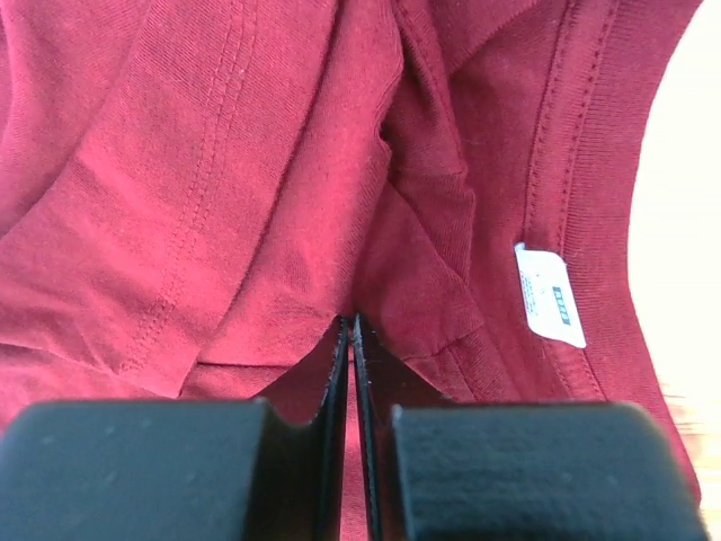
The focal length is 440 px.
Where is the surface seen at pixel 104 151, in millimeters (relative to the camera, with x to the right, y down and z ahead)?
(-80, -37, 137)

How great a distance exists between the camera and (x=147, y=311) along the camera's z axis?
0.545 feet

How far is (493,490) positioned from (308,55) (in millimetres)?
108

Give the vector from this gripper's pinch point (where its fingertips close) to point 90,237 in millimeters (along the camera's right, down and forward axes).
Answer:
(-95, -32, 8)

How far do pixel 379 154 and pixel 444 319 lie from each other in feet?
0.179

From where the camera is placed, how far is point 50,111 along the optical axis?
13.7 cm

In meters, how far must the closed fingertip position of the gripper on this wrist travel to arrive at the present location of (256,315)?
0.035

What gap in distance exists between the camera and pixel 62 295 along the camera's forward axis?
174mm

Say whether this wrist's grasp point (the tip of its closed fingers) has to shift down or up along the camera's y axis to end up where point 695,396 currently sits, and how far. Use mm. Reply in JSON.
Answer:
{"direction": "down", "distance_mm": 19}

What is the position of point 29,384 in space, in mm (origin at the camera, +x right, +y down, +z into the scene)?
(-152, 54, 201)

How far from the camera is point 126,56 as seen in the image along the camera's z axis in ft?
0.400

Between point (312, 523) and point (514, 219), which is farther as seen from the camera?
point (514, 219)

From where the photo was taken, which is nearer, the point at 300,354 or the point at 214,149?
the point at 214,149

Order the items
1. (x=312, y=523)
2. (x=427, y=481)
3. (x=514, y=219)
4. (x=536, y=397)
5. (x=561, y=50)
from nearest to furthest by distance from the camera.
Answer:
(x=427, y=481) → (x=312, y=523) → (x=561, y=50) → (x=514, y=219) → (x=536, y=397)

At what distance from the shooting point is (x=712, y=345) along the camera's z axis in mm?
124

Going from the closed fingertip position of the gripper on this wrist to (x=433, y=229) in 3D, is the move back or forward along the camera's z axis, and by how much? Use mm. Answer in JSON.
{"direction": "back", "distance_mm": 23}

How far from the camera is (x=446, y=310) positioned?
5.28 inches

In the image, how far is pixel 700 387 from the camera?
13.1 cm

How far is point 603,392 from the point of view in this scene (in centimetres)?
12.9

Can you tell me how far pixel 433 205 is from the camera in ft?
0.406

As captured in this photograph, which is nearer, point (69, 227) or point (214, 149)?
point (214, 149)

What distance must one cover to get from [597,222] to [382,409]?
7.8 centimetres

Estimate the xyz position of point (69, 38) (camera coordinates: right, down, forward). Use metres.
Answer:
(-0.082, -0.066, 0.124)

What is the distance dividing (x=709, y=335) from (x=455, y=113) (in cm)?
9.6

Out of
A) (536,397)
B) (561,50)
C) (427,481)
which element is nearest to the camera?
(427,481)

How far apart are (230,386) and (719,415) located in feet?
0.554

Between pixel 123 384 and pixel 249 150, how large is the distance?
0.131 m
